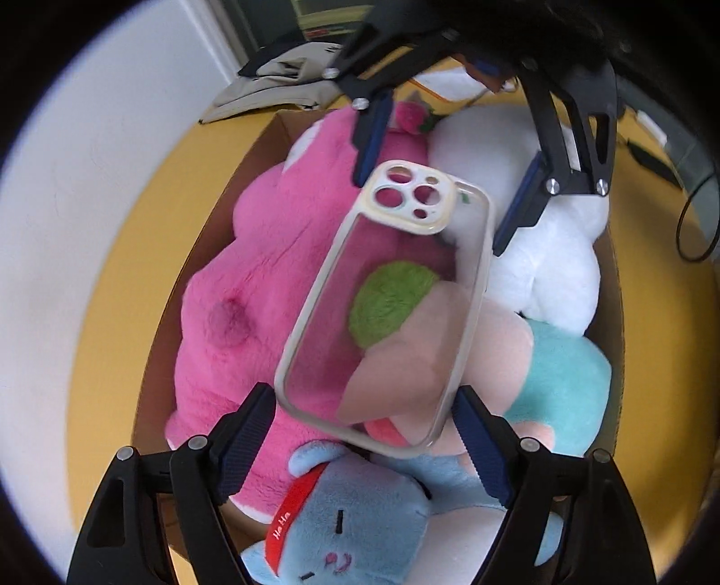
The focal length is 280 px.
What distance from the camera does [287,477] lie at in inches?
6.43

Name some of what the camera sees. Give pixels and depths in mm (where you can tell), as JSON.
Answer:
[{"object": "clear phone case", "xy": [388, 305]}, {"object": "cardboard box", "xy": [253, 149], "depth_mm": 236}]

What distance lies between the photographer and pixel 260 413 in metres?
0.094

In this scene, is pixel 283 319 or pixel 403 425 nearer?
pixel 403 425

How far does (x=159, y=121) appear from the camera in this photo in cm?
38.8

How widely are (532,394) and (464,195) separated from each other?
0.111m

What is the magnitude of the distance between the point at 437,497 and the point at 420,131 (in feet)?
0.792

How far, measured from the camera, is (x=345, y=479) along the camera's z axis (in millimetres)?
140

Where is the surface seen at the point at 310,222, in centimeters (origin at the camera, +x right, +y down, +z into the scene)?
(-3.2, -5.6, 16.9)

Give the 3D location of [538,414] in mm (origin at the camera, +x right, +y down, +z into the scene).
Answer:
(88, 51, 109)

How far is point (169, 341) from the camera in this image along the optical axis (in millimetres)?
194

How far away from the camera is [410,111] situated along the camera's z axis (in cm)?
15.0

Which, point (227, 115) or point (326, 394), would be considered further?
point (227, 115)

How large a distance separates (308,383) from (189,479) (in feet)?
0.243

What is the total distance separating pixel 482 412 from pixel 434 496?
100 mm

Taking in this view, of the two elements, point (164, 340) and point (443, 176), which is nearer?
point (443, 176)

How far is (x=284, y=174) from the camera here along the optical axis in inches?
7.44

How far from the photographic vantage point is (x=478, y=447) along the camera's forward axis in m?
0.079
